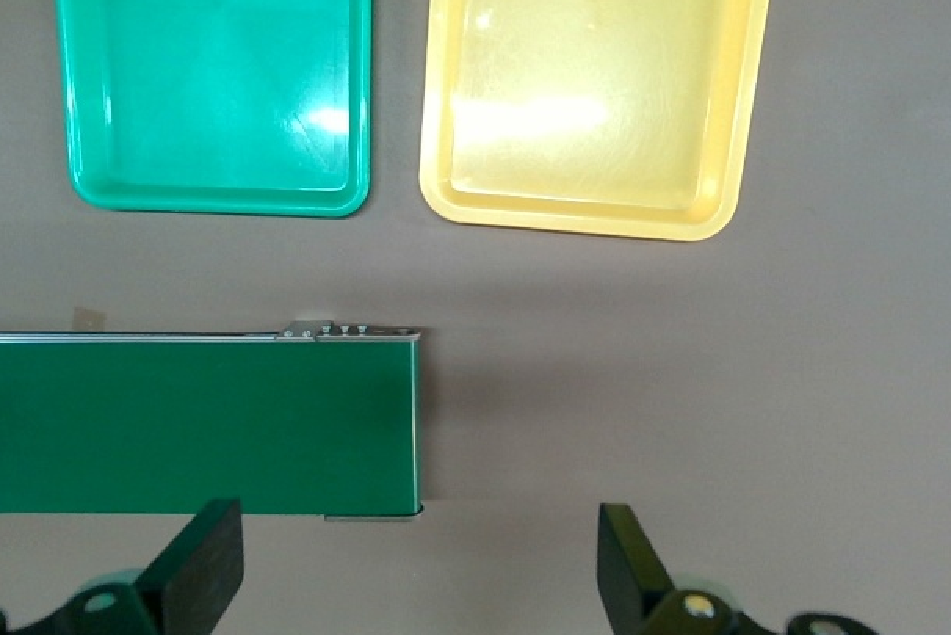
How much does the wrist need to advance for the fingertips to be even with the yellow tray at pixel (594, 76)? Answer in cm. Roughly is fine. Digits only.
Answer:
37
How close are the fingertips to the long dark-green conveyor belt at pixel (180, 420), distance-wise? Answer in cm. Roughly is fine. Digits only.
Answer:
40
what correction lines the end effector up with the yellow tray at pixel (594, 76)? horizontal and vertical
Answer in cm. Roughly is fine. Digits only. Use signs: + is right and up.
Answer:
[12, 20]
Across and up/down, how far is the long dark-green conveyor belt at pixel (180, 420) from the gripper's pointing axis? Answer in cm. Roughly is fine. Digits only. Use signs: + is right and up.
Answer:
[-22, -8]
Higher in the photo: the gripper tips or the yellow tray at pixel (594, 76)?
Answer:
the yellow tray at pixel (594, 76)
